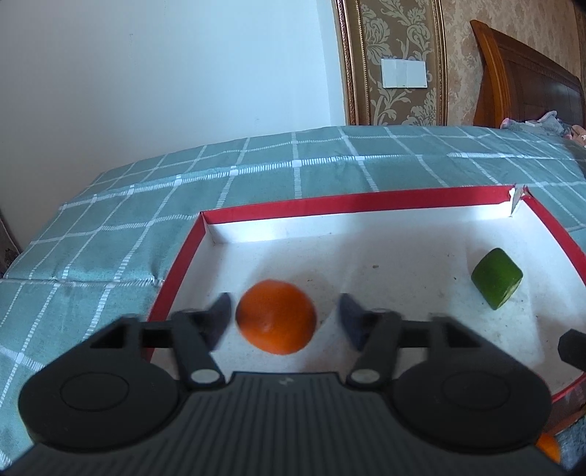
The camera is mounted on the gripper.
Question: distance from camera to the orange mandarin at [277, 322], in cm?
Answer: 11.9

Question: which is deeper pixel [112, 75] or pixel [88, 162]
Answer: pixel [88, 162]

Question: how about the red-rimmed tray at [330, 207], is it farther than 11 cm from the camera
Yes or no?
Answer: Yes.

Question: Guess how far pixel [472, 183] is from the lens. Report lengths in cm.
Answer: 27.9

Question: Is it pixel [283, 177] or pixel [326, 108] that's farther from the camera?
Answer: pixel [326, 108]

Question: Pixel [327, 170] — depth, in cm?
Answer: 34.6

Question: camera to pixel [433, 216] distance pls
Report lengths in cm.
Answer: 21.6

